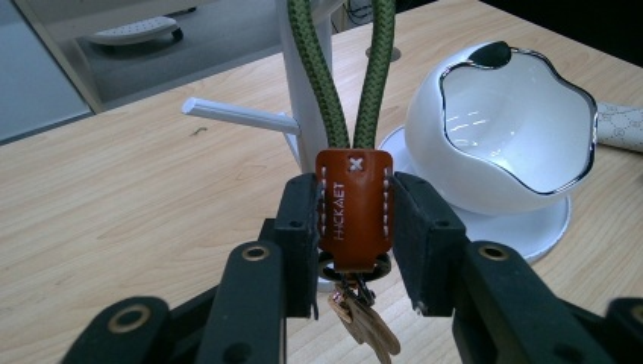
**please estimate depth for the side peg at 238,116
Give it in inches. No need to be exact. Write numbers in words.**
Five inches

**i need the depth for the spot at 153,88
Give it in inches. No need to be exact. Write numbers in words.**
Fifty-eight inches

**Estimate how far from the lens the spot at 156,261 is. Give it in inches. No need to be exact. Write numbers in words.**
Ten inches

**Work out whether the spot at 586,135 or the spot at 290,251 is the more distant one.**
The spot at 586,135

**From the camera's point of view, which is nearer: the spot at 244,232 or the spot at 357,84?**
The spot at 244,232

